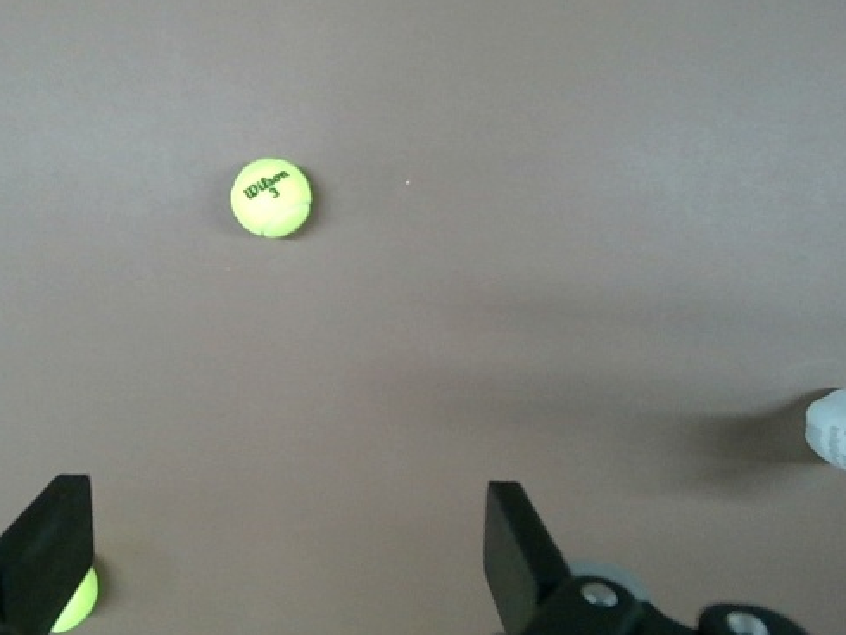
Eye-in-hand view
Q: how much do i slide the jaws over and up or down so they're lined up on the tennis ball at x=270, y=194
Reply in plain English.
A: To center the tennis ball at x=270, y=194 on the tool axis, the gripper moves 42 millimetres left and 87 millimetres up.
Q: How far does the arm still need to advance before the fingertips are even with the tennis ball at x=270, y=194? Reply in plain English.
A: Ignoring sideways offset, the tennis ball at x=270, y=194 is ahead of the fingertips along the tool axis by 406 millimetres.
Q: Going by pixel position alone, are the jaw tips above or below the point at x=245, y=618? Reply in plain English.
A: In the picture, the jaw tips are above the point at x=245, y=618.
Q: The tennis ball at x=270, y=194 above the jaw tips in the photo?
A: Yes.
